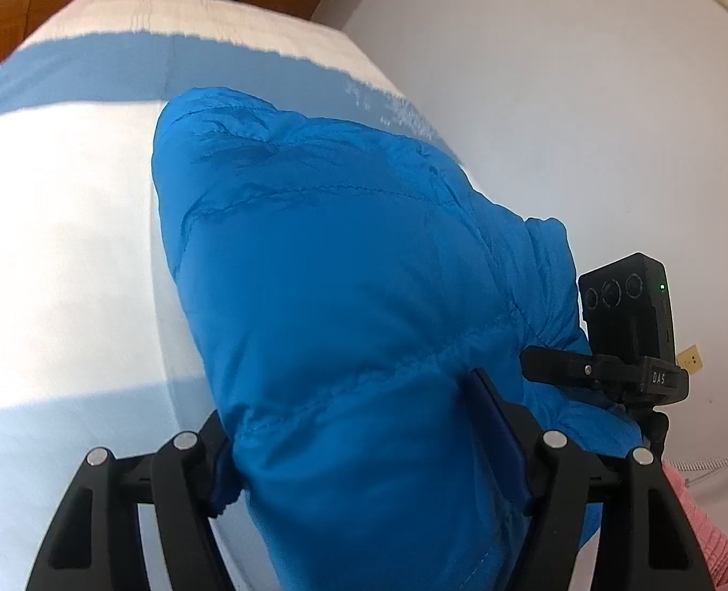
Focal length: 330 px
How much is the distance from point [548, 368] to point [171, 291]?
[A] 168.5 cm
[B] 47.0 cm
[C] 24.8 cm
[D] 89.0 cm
C
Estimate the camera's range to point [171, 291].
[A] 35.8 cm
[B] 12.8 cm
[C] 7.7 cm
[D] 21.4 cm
D
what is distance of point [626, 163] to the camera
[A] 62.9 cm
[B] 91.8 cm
A
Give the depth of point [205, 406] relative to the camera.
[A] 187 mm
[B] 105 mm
A
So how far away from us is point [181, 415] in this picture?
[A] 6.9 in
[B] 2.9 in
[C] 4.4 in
A
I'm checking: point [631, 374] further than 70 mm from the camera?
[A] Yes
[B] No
A
